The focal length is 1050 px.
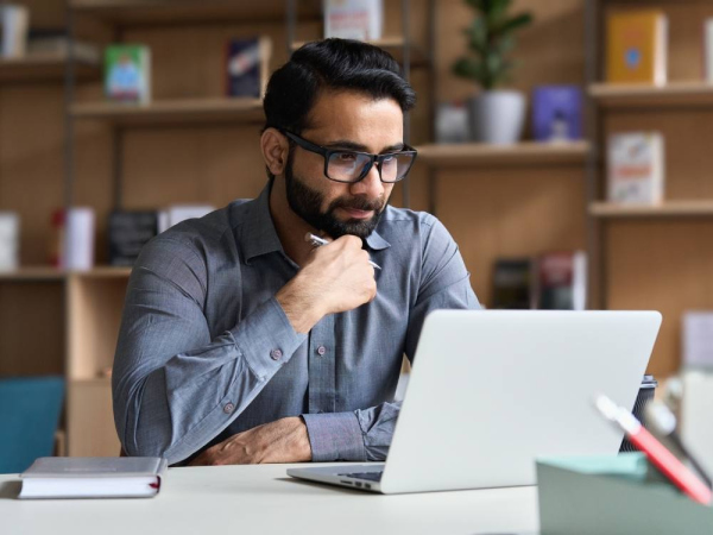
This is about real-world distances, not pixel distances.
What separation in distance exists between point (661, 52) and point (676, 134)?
0.97 ft

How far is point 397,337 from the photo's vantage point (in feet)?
6.16

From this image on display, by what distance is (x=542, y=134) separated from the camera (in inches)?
135

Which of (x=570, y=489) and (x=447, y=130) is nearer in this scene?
(x=570, y=489)

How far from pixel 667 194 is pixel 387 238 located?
1.80 m

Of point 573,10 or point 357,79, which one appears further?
point 573,10

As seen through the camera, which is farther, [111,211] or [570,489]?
[111,211]

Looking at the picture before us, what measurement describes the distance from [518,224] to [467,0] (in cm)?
76

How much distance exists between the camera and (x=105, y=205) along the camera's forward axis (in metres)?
3.81

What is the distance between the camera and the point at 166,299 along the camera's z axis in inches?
66.2

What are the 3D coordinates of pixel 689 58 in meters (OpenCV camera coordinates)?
(1.09, -0.68, 3.44)

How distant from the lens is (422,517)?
105 centimetres

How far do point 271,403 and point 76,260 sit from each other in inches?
77.0

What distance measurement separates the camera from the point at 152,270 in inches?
67.7

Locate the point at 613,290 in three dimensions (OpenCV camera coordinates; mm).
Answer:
(856, 77, 3494)

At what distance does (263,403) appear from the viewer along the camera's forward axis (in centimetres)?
179

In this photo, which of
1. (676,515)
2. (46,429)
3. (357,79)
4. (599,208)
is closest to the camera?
(676,515)

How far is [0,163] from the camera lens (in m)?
3.91

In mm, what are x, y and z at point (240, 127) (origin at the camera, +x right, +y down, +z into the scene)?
(-410, -494, 3717)

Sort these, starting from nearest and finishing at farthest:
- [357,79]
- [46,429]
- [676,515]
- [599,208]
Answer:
[676,515] → [357,79] → [46,429] → [599,208]

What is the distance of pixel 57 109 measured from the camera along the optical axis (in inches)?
153

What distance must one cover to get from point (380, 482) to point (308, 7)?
2678 mm

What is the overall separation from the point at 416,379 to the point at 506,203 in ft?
8.31
